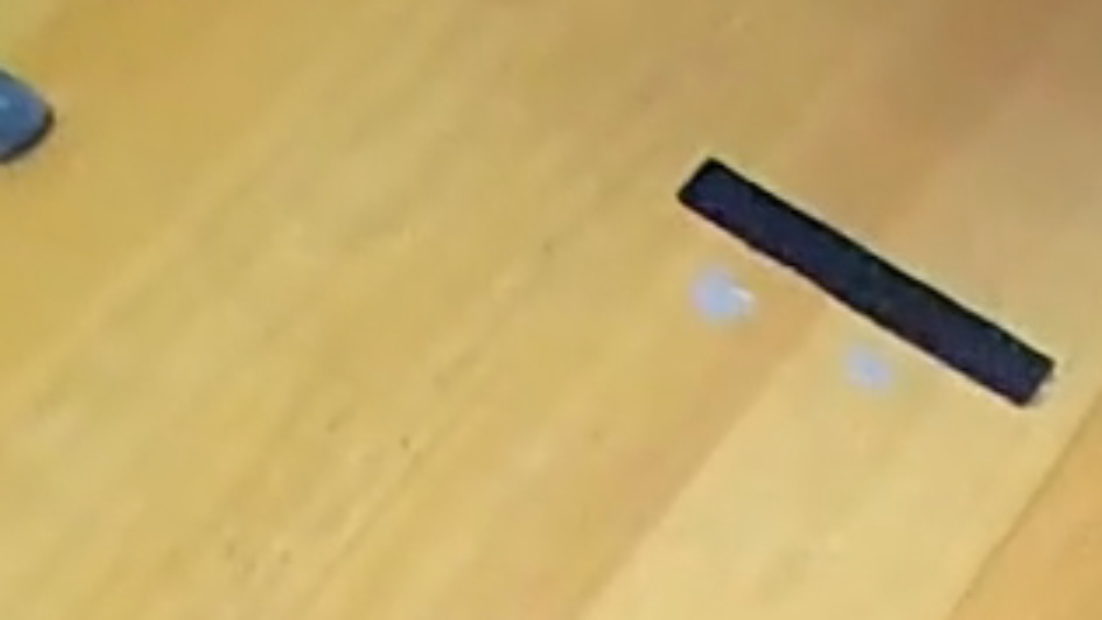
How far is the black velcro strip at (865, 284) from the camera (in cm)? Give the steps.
Edge pixels: (687, 179), (1044, 391)
Actual size ≈ 6.9 cm
Size in pixels = √((1044 − 687)² + (391 − 179)²) = 415 px
Focal length ≈ 2010 px
Depth = focal length × actual size / size in pixels = 2010 × 6.9 / 415 = 33.4 cm
